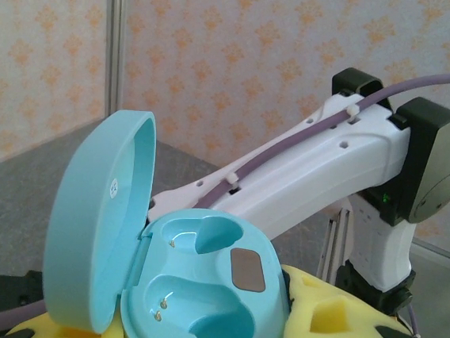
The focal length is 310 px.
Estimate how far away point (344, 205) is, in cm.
79.3
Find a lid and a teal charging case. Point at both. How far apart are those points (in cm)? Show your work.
Lid: pixel (100, 210), depth ≈ 5.4 cm
Teal charging case: pixel (192, 279), depth ≈ 7.6 cm
Gap in the image plane ≈ 2.5 cm
Depth gap = 7.6 - 5.4 = 2.2 cm
Straight-line distance = sqrt(gap in the image plane^2 + depth gap^2) = sqrt(2.5^2 + 2.2^2) = 3.3 cm
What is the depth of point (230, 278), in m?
0.076
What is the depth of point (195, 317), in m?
0.070
